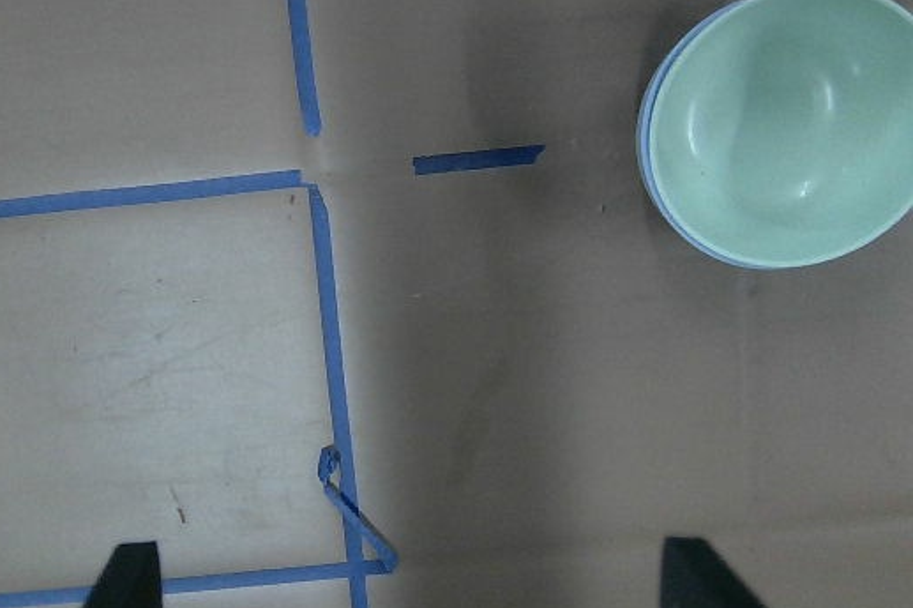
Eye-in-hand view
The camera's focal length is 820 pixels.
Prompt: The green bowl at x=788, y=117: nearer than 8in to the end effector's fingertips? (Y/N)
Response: N

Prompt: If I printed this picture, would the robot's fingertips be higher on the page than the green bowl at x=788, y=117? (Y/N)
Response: N

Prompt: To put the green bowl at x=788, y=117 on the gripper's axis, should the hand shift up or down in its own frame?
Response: up

